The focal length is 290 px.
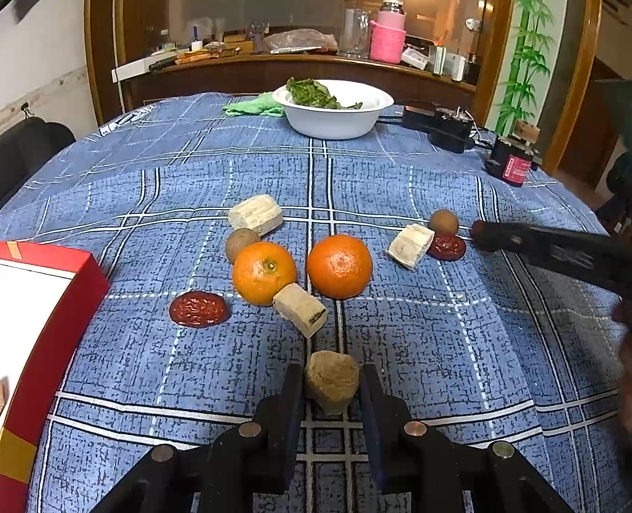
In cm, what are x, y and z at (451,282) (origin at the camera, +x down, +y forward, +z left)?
(1.5, 17.4, -8.8)

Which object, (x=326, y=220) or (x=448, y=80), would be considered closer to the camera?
(x=326, y=220)

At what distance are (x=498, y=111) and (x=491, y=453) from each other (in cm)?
94.5

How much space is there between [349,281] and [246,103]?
0.429m

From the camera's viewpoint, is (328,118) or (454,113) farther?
(454,113)

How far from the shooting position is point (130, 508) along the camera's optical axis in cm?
3.9

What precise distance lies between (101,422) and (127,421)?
0.016m

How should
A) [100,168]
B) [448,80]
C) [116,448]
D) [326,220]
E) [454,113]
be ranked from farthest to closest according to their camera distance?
1. [448,80]
2. [454,113]
3. [100,168]
4. [326,220]
5. [116,448]

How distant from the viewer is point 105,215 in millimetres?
218

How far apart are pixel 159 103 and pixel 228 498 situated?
66.8 centimetres

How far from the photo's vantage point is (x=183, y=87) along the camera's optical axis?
2.463ft

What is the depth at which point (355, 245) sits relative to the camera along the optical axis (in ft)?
0.493

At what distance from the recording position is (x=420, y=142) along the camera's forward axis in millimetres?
371

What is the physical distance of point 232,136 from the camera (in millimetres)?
345

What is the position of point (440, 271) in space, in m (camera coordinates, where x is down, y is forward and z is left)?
(0.008, 0.181, -0.083)

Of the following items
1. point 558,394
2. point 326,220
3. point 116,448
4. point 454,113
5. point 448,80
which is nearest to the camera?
point 116,448

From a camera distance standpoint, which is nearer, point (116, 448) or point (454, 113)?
point (116, 448)

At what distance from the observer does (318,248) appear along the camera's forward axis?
0.494 ft

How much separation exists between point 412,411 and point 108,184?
1.029 ft

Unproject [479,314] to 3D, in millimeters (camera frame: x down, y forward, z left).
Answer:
(32, 153, -99)

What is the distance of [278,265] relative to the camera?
0.140 meters

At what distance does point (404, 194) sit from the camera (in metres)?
0.247

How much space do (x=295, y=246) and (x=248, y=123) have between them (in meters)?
0.282
